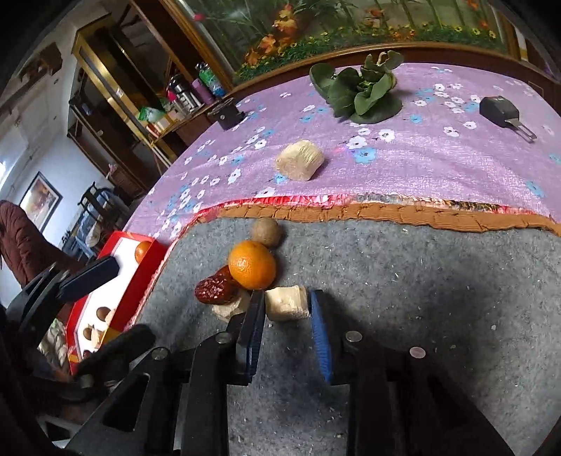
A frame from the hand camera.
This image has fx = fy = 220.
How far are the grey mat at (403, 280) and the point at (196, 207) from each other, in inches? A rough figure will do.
10 inches

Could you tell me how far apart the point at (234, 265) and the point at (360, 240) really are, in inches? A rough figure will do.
3 inches

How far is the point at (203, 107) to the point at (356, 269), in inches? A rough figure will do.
65 inches

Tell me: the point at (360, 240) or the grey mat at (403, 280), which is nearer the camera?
the grey mat at (403, 280)

